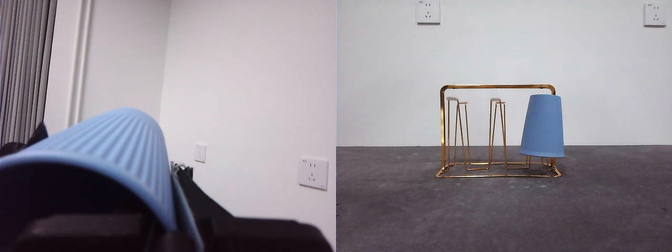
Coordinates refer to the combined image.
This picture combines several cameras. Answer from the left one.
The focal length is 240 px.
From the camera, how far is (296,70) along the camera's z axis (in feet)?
2.75

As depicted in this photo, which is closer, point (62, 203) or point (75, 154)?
point (75, 154)

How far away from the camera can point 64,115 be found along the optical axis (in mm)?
1247

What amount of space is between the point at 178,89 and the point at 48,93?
719mm

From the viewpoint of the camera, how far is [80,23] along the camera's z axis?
1252mm

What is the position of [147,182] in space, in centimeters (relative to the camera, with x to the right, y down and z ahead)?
(-0.8, 2.0, 8.2)

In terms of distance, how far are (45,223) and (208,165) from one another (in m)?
1.14

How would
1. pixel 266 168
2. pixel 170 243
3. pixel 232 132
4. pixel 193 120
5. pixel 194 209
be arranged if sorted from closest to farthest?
pixel 170 243 < pixel 194 209 < pixel 266 168 < pixel 232 132 < pixel 193 120

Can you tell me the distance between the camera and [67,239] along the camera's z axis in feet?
0.17

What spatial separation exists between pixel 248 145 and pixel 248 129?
67 mm

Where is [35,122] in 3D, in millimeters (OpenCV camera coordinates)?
(-746, -15, 1293)

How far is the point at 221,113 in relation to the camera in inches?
43.76

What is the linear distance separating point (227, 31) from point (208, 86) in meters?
0.27

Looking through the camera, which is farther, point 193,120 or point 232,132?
point 193,120

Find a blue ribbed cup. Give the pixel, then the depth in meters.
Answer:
(116,136), 0.100 meters

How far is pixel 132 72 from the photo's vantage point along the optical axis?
140.0 cm

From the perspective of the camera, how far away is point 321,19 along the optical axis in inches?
30.52

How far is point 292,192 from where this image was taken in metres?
0.81

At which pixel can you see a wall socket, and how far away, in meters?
(313, 173), 0.755 meters
